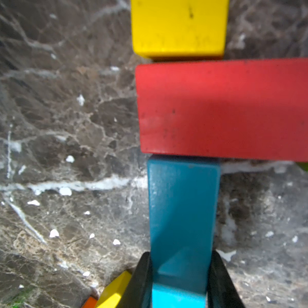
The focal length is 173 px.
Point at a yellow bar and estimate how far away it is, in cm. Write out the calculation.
Location: (179, 26)
Edges: (131, 30), (226, 30)
Size in pixels = 226 − 131 = 95 px
Actual size ≈ 2.8 cm
Distance from the camera = focal length × actual size / size in pixels = 173 × 2.8 / 95 = 5.1 cm
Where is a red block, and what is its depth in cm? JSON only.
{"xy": [230, 109], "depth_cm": 5.4}
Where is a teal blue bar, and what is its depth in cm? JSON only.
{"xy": [182, 208], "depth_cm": 6.8}
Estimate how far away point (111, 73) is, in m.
0.075
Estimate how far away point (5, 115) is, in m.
0.093
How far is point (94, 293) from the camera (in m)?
0.131
